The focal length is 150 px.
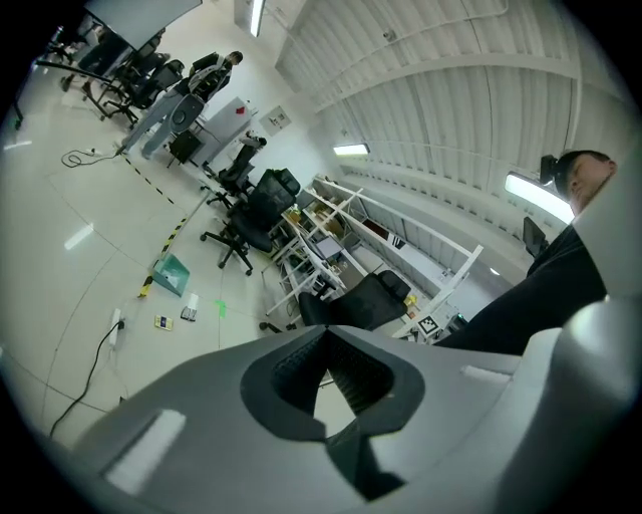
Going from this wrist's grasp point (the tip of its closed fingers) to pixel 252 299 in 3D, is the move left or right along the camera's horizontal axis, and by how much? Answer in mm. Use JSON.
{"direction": "left", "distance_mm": 719}

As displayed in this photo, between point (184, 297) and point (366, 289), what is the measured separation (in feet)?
4.914

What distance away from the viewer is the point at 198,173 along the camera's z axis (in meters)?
2.195

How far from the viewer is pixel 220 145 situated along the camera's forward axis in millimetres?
2323

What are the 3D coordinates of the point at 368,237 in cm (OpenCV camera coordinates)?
(70.4, -25.5, 227.9)

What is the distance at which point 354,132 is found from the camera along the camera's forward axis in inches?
106.76

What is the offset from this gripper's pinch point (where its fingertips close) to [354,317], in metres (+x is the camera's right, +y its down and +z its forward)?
(0.279, 0.529, 1.196)

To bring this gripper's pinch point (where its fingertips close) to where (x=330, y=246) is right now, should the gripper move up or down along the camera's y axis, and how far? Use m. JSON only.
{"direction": "up", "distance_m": 0.143}

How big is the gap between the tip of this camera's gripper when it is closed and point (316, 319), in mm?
999

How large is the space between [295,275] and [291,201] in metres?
1.161

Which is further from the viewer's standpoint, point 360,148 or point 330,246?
point 360,148

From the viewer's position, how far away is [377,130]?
2.199 metres

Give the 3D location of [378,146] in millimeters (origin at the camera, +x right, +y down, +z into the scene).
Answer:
(1100, -2139, 2535)

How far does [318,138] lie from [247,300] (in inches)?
161.91

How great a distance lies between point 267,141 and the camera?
9.614 ft

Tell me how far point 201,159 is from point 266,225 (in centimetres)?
241.1

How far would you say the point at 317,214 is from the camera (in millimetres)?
2990

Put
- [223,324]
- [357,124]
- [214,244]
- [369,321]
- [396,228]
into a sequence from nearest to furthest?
[223,324] < [369,321] < [214,244] < [396,228] < [357,124]

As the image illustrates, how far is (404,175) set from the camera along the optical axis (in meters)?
2.416

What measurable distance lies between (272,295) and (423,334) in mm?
1693

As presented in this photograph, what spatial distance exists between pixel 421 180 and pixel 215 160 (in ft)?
13.724

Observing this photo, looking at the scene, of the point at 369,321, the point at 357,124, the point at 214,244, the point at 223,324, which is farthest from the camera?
the point at 357,124

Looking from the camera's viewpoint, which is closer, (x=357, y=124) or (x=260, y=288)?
(x=260, y=288)

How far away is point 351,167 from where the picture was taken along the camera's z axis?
3.903 meters

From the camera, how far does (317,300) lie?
130.4cm

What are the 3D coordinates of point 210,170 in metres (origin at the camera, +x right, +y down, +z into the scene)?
(-2.450, -1.821, 2.595)

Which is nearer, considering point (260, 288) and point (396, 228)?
point (260, 288)
